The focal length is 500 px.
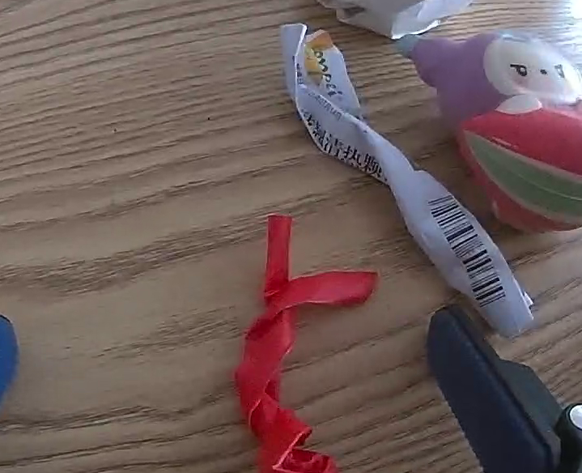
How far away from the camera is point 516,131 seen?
0.11 metres

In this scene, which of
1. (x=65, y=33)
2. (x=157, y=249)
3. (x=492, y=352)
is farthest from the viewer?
(x=65, y=33)

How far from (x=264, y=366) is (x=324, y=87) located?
88 mm

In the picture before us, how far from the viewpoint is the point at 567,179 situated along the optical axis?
4.34 inches

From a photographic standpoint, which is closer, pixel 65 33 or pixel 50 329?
pixel 50 329

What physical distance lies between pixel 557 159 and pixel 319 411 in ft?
0.27

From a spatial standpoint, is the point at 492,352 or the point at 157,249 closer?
the point at 492,352

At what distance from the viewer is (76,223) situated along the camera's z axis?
0.422ft

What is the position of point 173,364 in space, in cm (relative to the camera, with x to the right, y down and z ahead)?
(-2.7, 3.1, 11.4)

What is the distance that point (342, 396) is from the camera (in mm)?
115

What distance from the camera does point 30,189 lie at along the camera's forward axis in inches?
5.19

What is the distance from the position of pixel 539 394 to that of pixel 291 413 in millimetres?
54

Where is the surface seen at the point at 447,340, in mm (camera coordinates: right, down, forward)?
(36, 24, 109)

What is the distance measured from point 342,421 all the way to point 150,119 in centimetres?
10.6

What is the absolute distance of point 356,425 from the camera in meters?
0.11

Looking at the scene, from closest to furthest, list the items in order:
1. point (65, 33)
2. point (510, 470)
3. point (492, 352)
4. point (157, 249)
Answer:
1. point (510, 470)
2. point (492, 352)
3. point (157, 249)
4. point (65, 33)

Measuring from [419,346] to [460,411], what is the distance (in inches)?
1.02

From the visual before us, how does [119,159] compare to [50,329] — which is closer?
[50,329]

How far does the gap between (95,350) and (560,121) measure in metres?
0.13

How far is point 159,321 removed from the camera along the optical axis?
0.12 m

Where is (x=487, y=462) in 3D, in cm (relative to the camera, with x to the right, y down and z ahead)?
(3.9, 4.4, 8.5)

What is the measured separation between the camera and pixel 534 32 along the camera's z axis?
199mm

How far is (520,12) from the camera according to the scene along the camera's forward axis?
20.6cm
